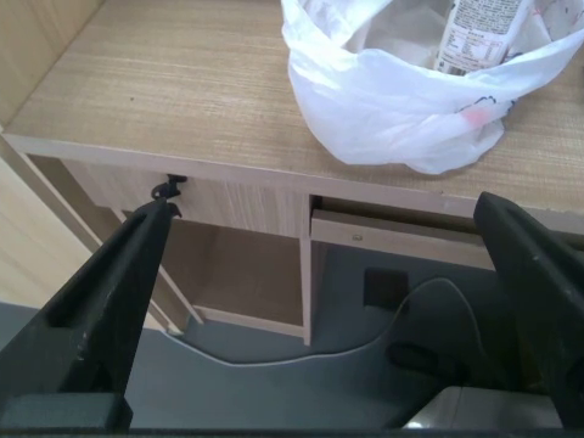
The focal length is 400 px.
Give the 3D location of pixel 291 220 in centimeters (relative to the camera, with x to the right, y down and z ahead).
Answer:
(-0.2, 0.2, 41.3)

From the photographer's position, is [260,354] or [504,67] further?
[260,354]

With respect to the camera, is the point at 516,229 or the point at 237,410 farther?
the point at 237,410

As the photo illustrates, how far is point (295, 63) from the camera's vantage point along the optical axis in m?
0.283

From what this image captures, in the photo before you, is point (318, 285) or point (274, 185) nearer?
point (274, 185)

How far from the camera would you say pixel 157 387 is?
0.826 metres

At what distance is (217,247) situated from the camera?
2.848 feet

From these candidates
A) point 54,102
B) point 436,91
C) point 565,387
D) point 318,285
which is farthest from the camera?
point 318,285

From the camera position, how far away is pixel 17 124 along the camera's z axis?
0.359m

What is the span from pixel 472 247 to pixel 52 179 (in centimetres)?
44.8

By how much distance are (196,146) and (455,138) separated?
21.0 cm

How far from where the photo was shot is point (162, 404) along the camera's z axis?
80.7 centimetres

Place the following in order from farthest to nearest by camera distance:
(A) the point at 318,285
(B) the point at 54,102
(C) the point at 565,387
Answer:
(A) the point at 318,285
(B) the point at 54,102
(C) the point at 565,387

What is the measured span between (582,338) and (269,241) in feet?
2.661

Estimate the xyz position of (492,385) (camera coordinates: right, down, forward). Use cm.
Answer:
(41.5, 34.6, 82.2)

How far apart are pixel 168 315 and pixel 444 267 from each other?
644 mm

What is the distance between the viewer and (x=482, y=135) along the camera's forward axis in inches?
12.43

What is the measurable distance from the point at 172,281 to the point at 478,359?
0.655 meters

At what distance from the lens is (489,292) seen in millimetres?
922

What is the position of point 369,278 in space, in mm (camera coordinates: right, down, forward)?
(180, 140, 937)

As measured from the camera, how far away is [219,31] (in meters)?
0.428

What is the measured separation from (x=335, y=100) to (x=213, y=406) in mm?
736

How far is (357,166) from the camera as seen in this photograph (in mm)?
326
